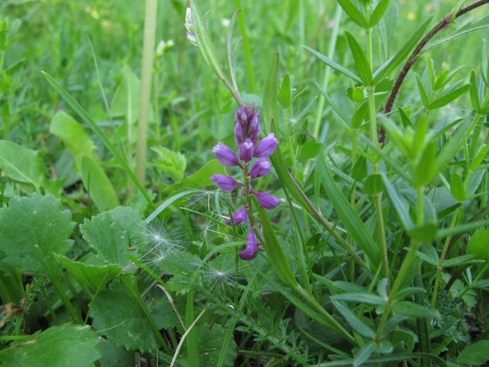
Of the lance-shaped leaf at (347, 213) and the narrow green leaf at (100, 134), the one farther from the camera is the narrow green leaf.
